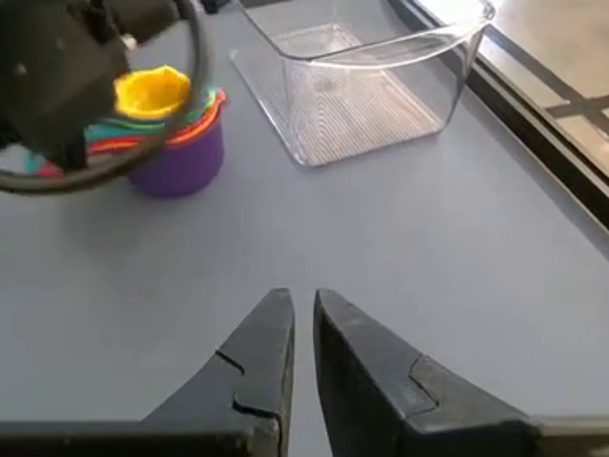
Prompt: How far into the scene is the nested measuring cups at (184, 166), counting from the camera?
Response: 15.2 in

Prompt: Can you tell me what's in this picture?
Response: A dark two-fingered gripper points over a gray surface that holds a clear container and a stack of colorful nested cups, with part of a dark mechanical device and a cable at the upper left.

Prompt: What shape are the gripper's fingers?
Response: They are angular and wedge-like, narrowing toward their tips.

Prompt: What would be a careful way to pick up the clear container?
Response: Grip it gently by its rim or one side wall, and keep it level as you lift.

